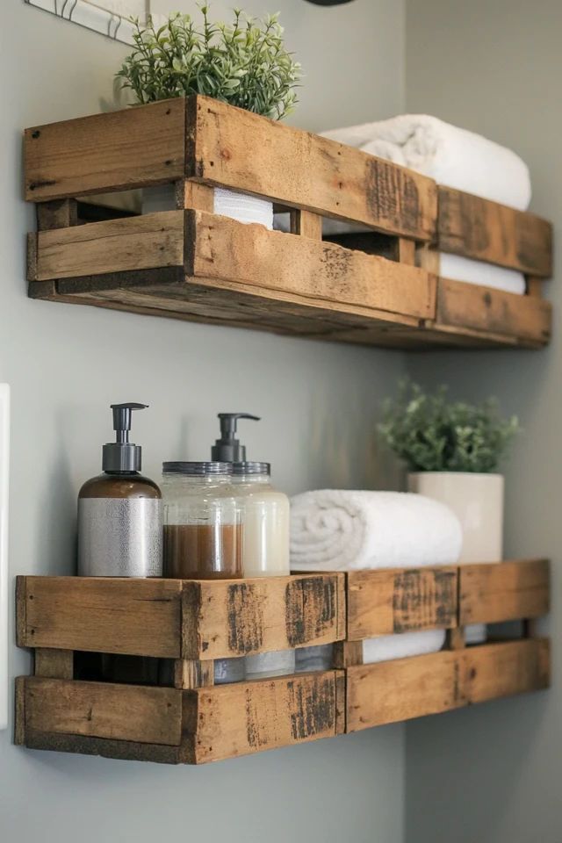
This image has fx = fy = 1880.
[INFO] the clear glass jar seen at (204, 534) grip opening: 0.2 ft
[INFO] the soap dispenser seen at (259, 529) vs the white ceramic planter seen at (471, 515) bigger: The soap dispenser
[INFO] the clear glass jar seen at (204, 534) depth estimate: 5.0 ft
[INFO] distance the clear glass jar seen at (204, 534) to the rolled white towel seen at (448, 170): 1.6 ft
